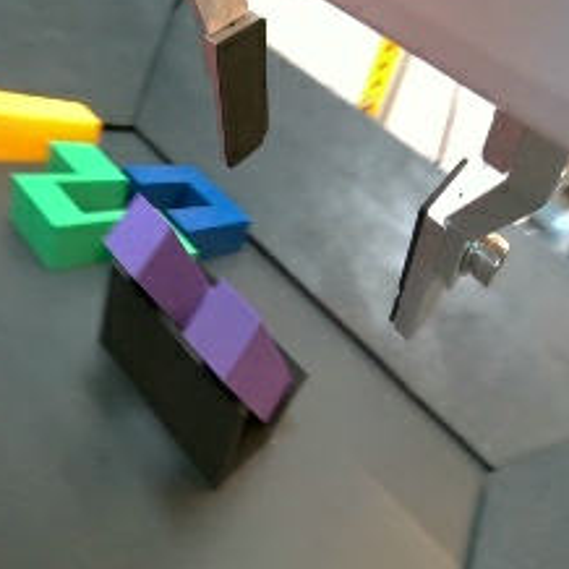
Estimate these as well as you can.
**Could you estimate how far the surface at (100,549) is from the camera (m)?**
Looks like 0.194 metres.

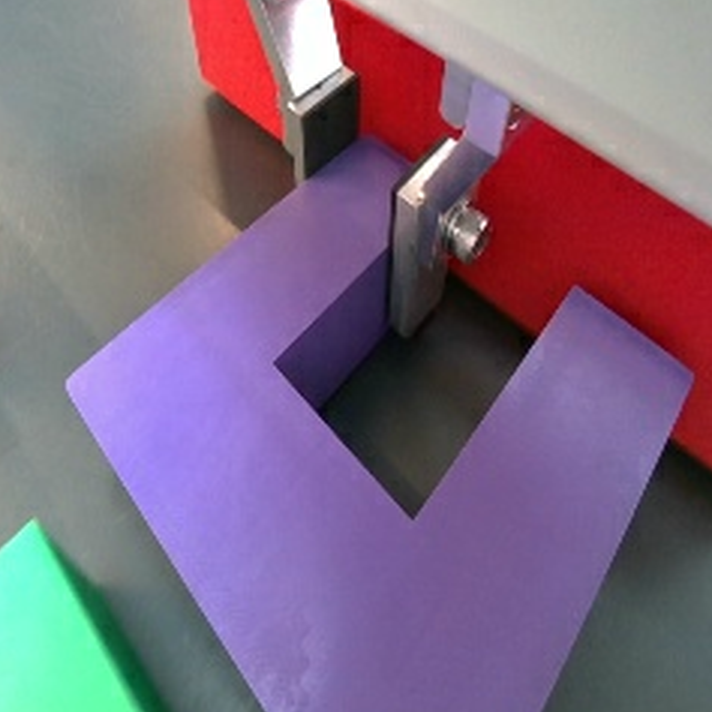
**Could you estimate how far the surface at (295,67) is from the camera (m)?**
Looks like 0.134 metres.

